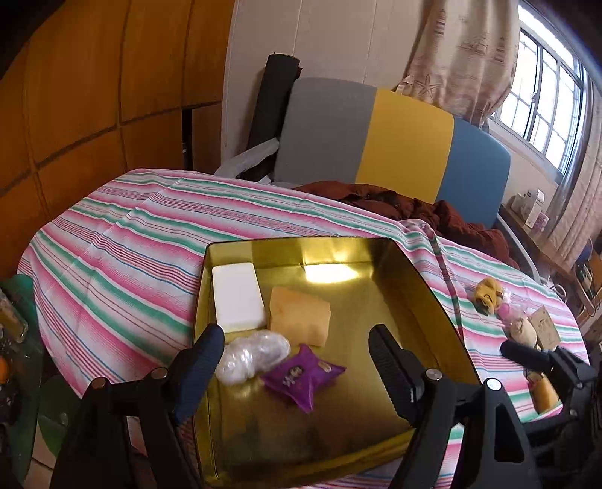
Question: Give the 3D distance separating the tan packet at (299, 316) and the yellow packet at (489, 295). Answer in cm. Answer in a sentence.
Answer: A straight line from the tan packet at (299, 316) to the yellow packet at (489, 295) would be 34.8 centimeters long.

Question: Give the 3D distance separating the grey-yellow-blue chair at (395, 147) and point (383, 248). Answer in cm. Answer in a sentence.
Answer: A straight line from the grey-yellow-blue chair at (395, 147) to point (383, 248) would be 73.3 centimeters long.

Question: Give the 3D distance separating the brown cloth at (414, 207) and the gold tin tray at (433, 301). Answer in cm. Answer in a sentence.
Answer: A straight line from the brown cloth at (414, 207) to the gold tin tray at (433, 301) would be 72.1 centimeters long.

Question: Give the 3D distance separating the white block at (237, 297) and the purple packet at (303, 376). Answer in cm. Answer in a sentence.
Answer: A straight line from the white block at (237, 297) to the purple packet at (303, 376) would be 12.4 centimeters long.

